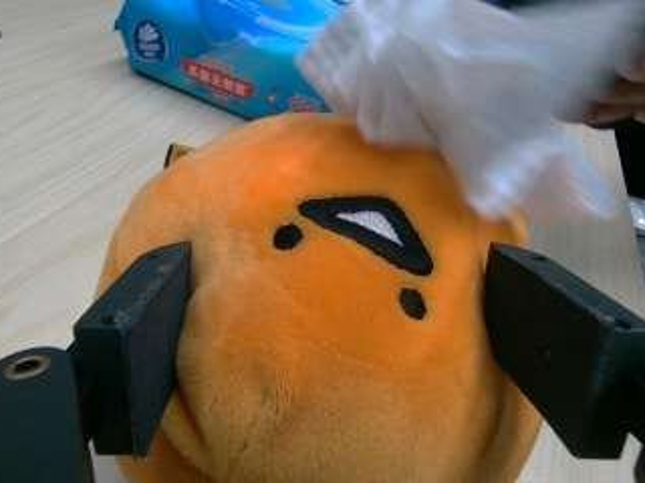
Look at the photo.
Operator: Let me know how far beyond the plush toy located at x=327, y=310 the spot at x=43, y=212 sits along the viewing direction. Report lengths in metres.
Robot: around 0.127 m
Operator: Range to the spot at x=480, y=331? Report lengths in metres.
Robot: around 0.094 m
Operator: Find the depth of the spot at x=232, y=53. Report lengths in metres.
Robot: around 0.276 m
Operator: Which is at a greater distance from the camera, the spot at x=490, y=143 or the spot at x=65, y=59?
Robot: the spot at x=65, y=59
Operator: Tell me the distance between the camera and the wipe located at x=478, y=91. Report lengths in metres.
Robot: around 0.104 m
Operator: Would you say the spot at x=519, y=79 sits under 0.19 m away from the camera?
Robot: yes
